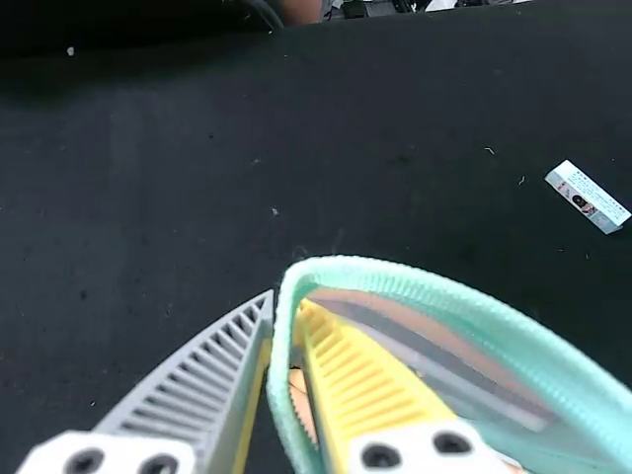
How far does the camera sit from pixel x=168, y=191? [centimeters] 29.3cm
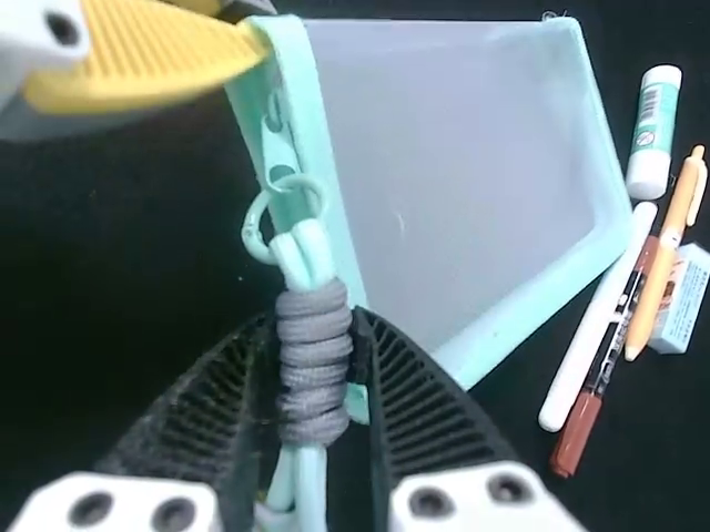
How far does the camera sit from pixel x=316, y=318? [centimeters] 11.8cm
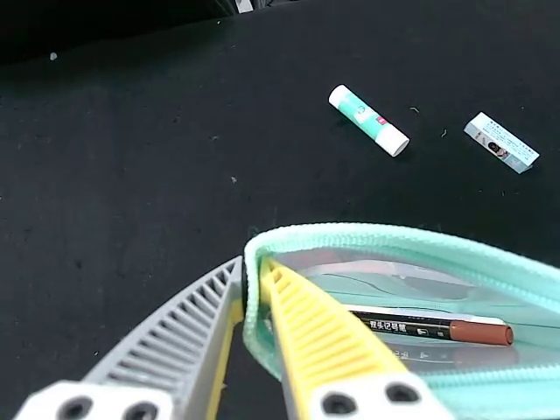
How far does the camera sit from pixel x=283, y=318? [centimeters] 10.7cm
